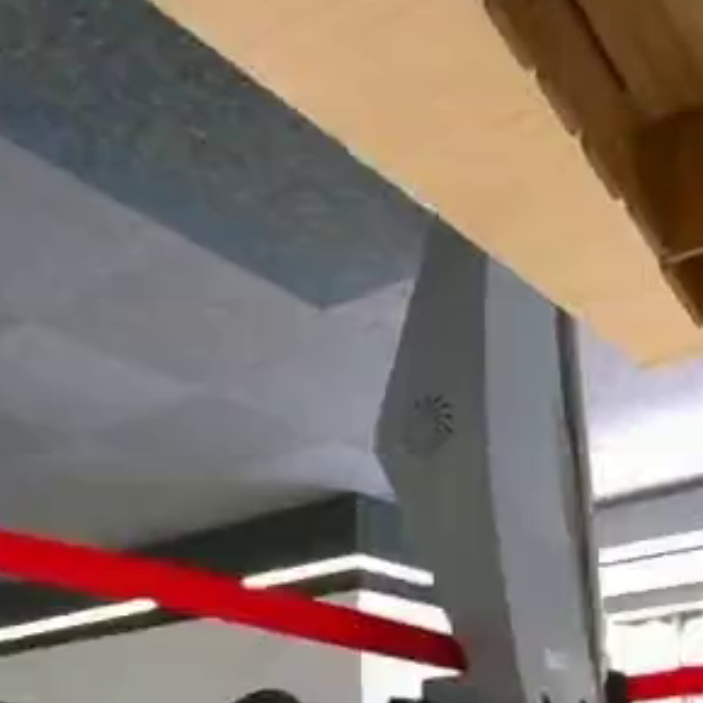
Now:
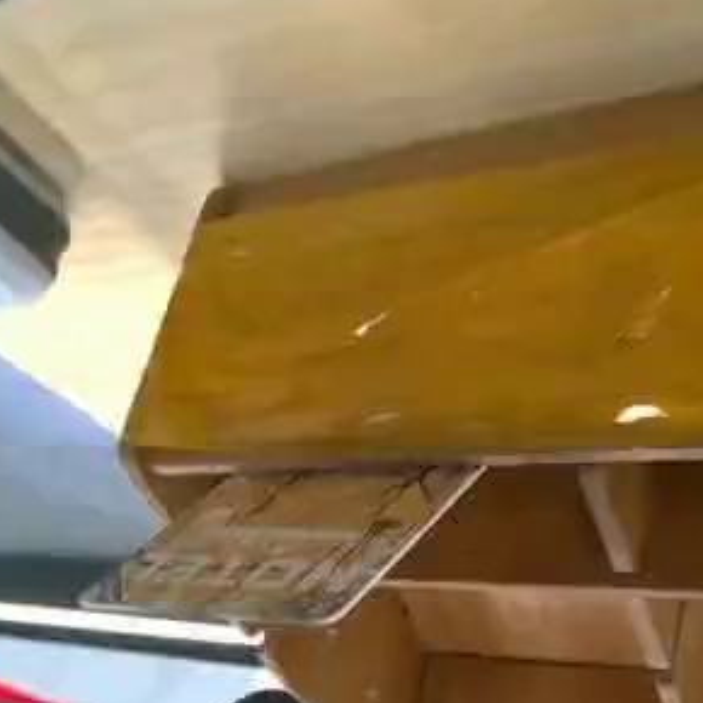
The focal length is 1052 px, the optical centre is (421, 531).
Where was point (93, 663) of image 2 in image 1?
[202, 633]
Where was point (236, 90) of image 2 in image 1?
out of view
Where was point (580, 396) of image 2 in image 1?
out of view
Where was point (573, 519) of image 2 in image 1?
out of view
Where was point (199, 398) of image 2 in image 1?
out of view
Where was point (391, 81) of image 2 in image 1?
out of view
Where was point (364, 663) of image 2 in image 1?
[607, 118]
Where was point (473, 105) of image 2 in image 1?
out of view
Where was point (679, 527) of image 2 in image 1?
out of view
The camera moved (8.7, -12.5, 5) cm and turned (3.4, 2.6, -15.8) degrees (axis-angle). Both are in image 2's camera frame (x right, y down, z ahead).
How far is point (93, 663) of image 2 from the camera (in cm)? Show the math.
Match in image 1: (202, 633)
Lens distortion: small
With the camera's turn undone = (202, 633) rotated by (-3.4, -2.6, 15.8) degrees = (122, 626)
Parallax in y = 626 - 663 = -37 px
Pixels from centre = 626 - 531 = 95 px
Depth = (focal length * move down - pixels from centre * move ahead) / parallax = (1052 * (-12.5) - 95 * 5) / (-37) = (-13150 - 475) / (-37) = -13625 / (-37) = 368.2 cm
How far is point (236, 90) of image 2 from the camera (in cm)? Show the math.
Match in image 1: out of view, so can't triangulate
Depth by eye ~ 20.6 cm
